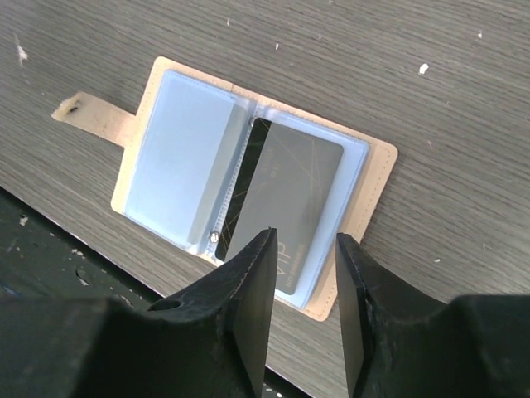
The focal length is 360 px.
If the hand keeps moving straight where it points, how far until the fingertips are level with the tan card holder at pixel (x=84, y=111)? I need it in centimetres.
About 11.7 cm, forward only.
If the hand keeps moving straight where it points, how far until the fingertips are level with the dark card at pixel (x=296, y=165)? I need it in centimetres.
About 5.7 cm, forward only.
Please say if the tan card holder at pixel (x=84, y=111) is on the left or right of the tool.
Confirmed: left.
